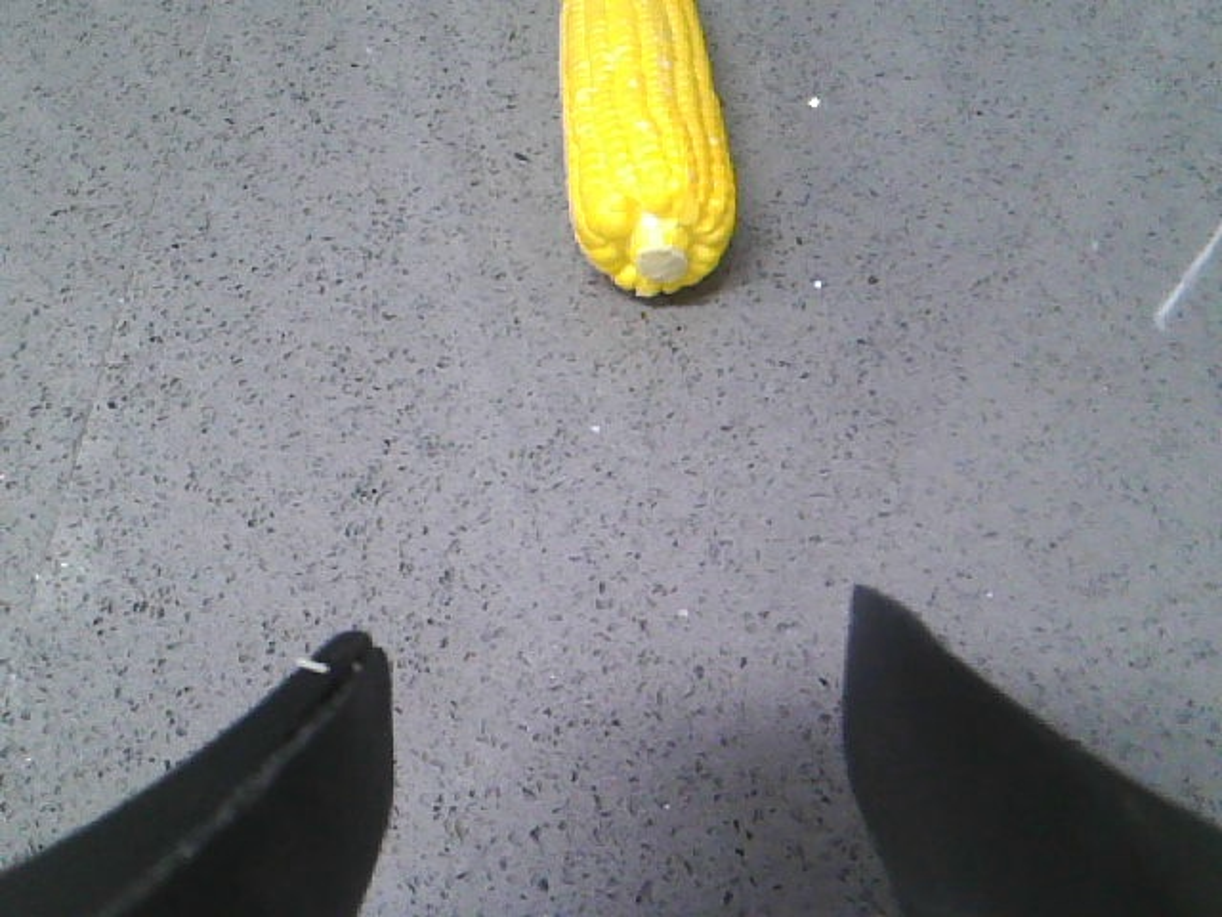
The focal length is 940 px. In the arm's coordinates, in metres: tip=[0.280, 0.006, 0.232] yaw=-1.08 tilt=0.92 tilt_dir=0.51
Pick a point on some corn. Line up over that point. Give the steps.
Corn: at (646, 148)
Where the gripper would land: (647, 853)
Error right in the image ≈ 0.007 m
Error up in the image ≈ 0.176 m
Image right, in the arm's axes = (cos(yaw), sin(yaw)) = (cos(-1.08), sin(-1.08)) = (0.471, -0.882)
Image up, in the arm's axes = (-sin(yaw), cos(yaw)) = (0.882, 0.471)
Move = error right * image right + error up * image up = 0.007 * (0.471, -0.882) + 0.176 * (0.882, 0.471) = (0.159, 0.077) m
Goal = tip + move = (0.280, 0.006) + (0.159, 0.077) = (0.439, 0.083) m
Length of the move = sqrt(0.159^2 + 0.077^2) = 0.177 m
Already lined up (within 0.02 m)? 0.177 >= 0.02, so no
